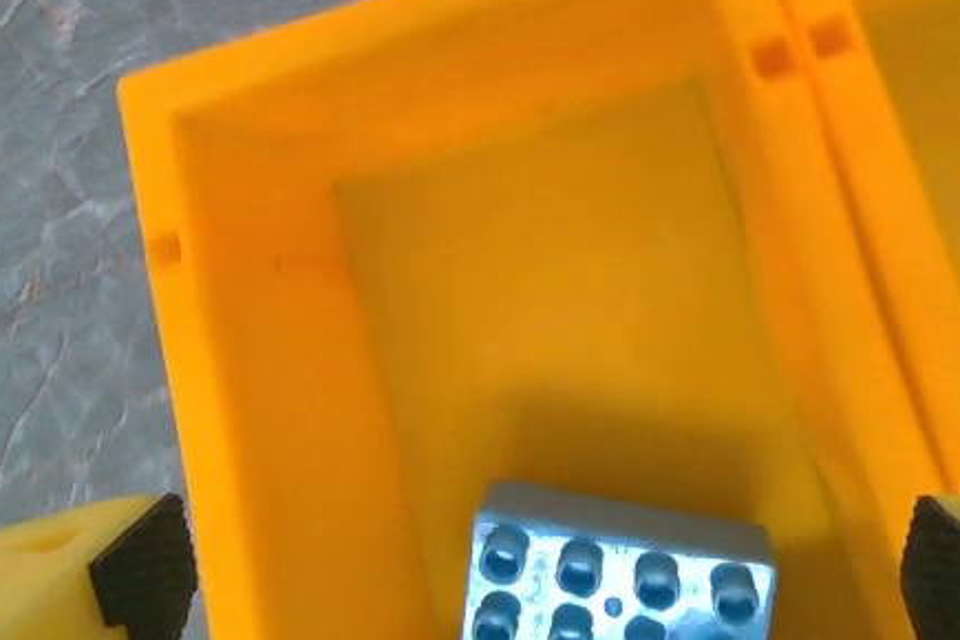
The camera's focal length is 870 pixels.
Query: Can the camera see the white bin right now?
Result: No.
Query: Test item: indicate whether the orange bin at pixel 257,354 is located left or right of the gripper. Not visible? Then just say 'n/a'.
Result: Left.
